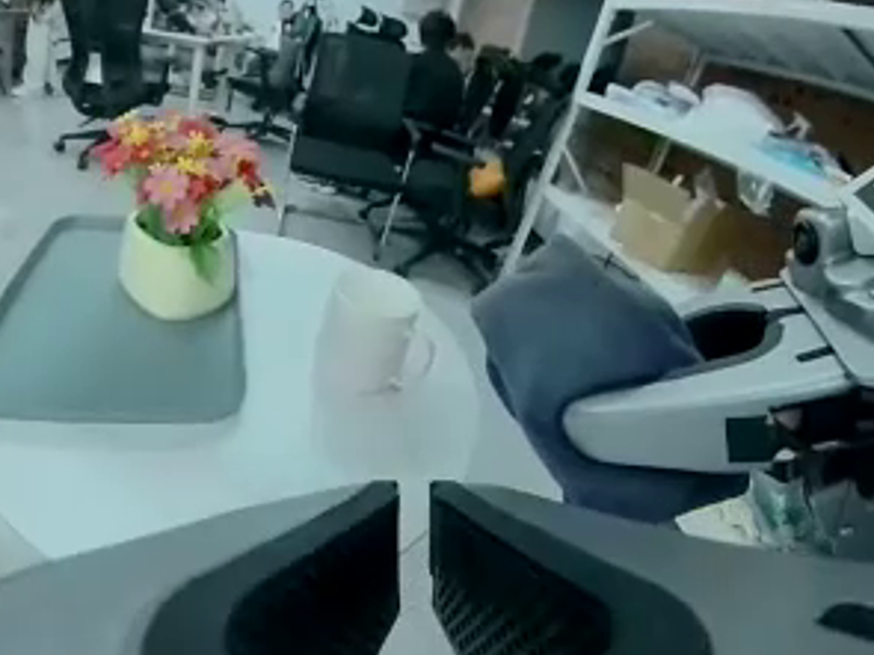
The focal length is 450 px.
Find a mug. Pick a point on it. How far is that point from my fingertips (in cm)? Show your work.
Where the fingertips would meet: pixel (439, 474), depth ≈ 11.0 cm
Mug: pixel (371, 324), depth ≈ 36.3 cm
Ahead = object depth − fingertip depth = 36.3 − 11.0 = 25.3 cm
Right of the fingertips ≈ -3.8 cm
Down from the fingertips ≈ -0.7 cm
Distance = √(ahead² + right² + down²) = √(25.3² + (-3.8)² + (-0.7)²) = 25.6 cm
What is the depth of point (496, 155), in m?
2.022
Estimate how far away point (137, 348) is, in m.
0.356
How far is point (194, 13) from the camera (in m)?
2.558
